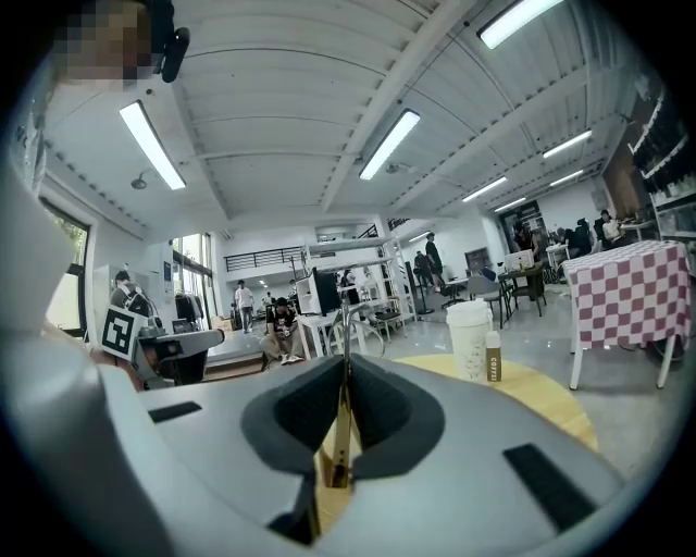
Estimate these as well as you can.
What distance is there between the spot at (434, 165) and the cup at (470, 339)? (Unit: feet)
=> 11.6
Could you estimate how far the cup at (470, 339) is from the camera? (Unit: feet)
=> 0.8
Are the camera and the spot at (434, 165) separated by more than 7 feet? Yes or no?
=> yes
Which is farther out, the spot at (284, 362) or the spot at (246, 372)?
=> spot at (284, 362)
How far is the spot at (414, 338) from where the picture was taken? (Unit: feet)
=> 7.7
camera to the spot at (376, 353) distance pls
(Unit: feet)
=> 7.2
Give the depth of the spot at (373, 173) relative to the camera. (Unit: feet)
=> 7.0
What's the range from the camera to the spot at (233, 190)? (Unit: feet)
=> 7.1
